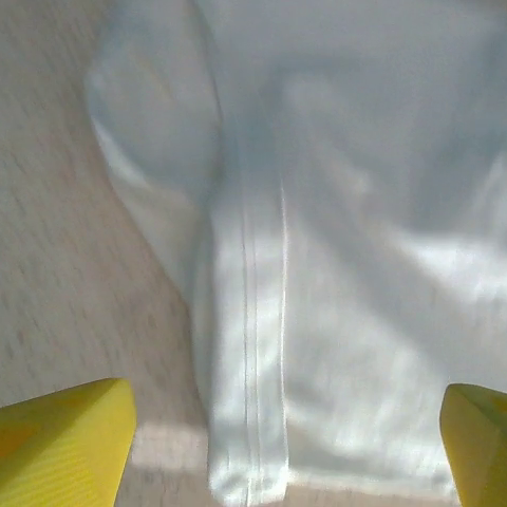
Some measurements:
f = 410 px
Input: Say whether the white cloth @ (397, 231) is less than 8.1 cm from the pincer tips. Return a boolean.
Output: false
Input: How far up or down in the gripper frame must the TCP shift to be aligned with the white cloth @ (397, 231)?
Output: 3.4 cm down
